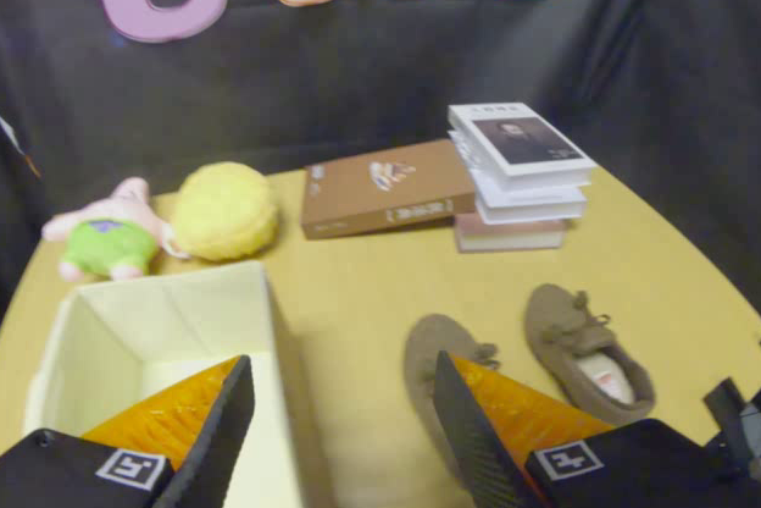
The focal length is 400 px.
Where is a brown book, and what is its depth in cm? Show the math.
Pixel: (400, 186)
Edge pixels: (303, 206), (468, 173)
Size in pixels = √((468 - 303)² + (206 - 173)²) = 168 px
Physical size ≈ 25.2 cm
Depth = focal length × physical size / size in pixels = 400 × 25.2 / 168 = 60.0 cm
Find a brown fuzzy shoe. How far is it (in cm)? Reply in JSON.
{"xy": [606, 385], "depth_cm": 28.1}
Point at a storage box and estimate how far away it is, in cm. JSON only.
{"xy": [145, 330], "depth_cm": 34.9}
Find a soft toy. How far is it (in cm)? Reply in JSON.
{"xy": [226, 208], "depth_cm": 53.0}
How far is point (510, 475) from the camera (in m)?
0.066
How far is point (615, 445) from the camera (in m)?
0.062
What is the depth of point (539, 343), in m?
0.369
